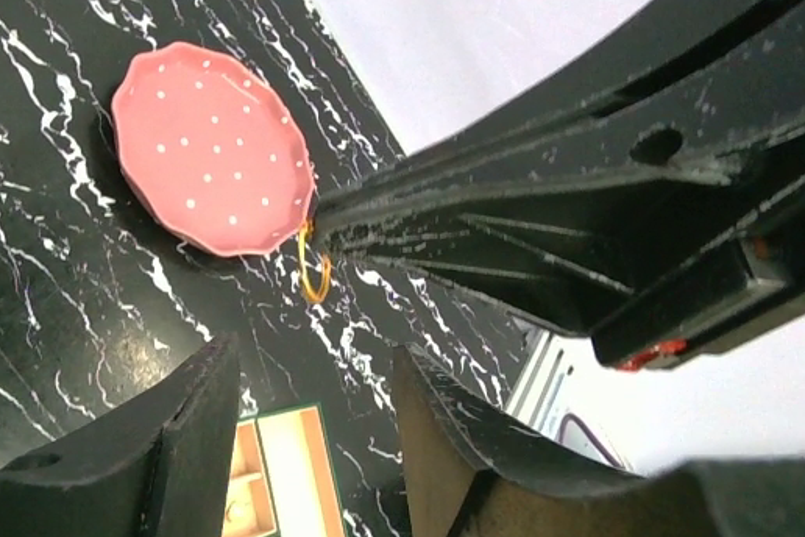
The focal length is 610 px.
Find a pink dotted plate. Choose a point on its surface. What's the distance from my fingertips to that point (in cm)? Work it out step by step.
Where the fingertips would meet: at (318, 351), depth ≈ 14.9 cm
Pink dotted plate: at (211, 149), depth ≈ 53.1 cm
Forward = object depth − fingertip depth = 53.1 − 14.9 = 38.2 cm
Right of the fingertips ≈ -9.9 cm
Down from the fingertips ≈ -12.7 cm
Distance = √(forward² + right² + down²) = √(38.2² + (-9.9)² + (-12.7)²) = 41.5 cm
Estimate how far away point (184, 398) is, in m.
0.099
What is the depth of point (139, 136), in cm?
48.4
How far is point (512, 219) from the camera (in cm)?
14.3
